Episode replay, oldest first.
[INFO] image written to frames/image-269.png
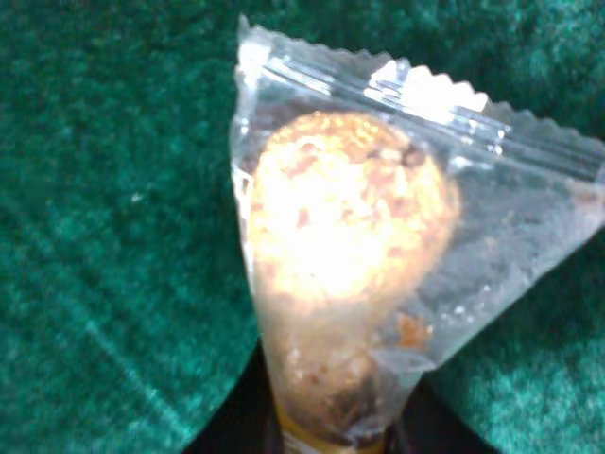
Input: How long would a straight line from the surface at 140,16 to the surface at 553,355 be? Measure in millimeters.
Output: Approximately 119 millimeters.
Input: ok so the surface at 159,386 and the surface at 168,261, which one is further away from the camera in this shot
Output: The surface at 159,386.
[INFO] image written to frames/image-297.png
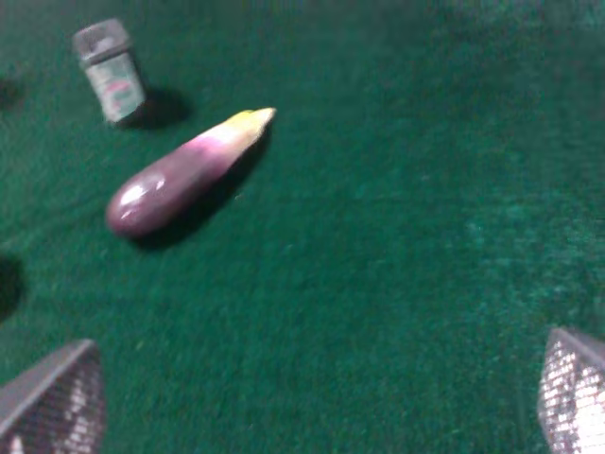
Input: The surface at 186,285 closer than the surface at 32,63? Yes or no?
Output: Yes.
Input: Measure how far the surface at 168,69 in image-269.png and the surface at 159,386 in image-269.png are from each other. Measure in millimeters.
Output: Approximately 83 millimeters.
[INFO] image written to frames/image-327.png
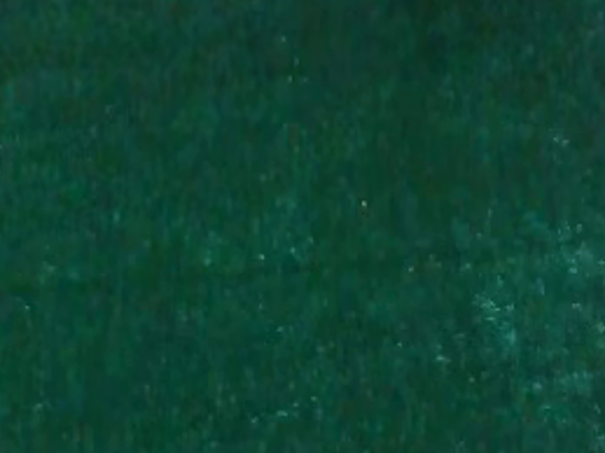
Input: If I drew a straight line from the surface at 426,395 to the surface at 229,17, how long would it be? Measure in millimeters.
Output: Approximately 192 millimeters.
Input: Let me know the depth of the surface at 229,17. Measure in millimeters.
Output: Approximately 558 millimeters.
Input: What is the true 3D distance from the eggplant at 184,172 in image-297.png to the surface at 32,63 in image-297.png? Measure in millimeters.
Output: Approximately 272 millimeters.
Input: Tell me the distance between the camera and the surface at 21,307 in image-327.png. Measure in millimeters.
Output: Approximately 468 millimeters.
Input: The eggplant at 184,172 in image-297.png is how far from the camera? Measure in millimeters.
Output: Approximately 469 millimeters.
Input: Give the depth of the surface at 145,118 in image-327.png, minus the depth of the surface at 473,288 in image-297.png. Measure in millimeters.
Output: 93 millimeters.
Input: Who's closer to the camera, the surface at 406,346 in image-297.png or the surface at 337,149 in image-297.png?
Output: The surface at 406,346 in image-297.png.
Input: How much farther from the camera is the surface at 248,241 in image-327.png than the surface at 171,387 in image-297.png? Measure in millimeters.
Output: 72 millimeters.
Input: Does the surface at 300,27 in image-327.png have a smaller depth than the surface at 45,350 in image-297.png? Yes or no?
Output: No.
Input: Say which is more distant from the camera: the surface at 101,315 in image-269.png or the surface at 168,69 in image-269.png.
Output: The surface at 101,315 in image-269.png.
